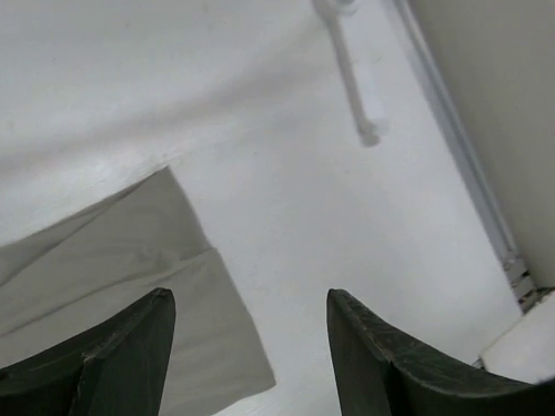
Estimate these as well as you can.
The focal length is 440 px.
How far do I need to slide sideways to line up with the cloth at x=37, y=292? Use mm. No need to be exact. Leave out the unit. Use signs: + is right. -199
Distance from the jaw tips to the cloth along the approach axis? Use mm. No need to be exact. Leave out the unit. 133
